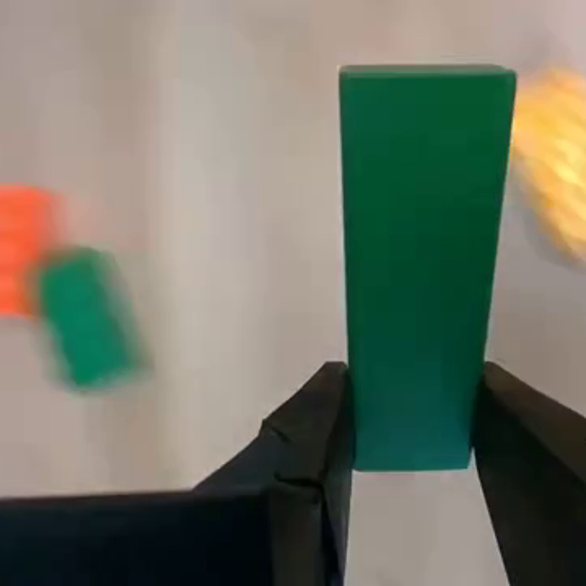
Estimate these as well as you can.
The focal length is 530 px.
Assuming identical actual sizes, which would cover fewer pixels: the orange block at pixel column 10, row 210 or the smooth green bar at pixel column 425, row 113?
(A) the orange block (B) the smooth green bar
A
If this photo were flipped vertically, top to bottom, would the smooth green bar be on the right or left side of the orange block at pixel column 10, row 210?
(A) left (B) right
B
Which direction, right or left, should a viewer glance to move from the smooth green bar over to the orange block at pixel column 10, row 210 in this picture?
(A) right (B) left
B
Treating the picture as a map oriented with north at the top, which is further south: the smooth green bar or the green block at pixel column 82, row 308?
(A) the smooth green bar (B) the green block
B
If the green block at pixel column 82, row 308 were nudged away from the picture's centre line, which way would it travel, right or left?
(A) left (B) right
A
